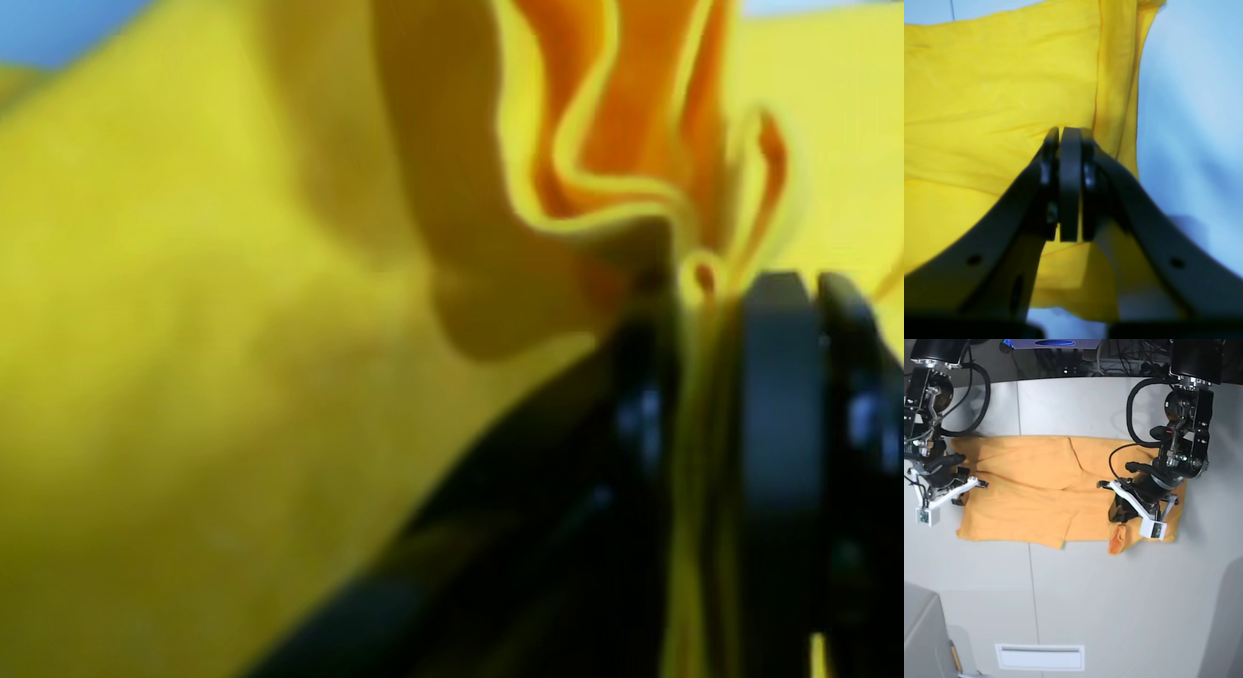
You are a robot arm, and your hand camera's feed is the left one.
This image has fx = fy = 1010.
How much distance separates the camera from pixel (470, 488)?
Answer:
Close to 3 in.
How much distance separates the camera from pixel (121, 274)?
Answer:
Close to 6 in.
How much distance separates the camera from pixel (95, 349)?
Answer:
Close to 6 in.
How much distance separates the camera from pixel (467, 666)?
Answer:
Close to 3 in.
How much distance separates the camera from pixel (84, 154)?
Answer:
Close to 6 in.
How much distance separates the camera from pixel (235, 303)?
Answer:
Close to 6 in.
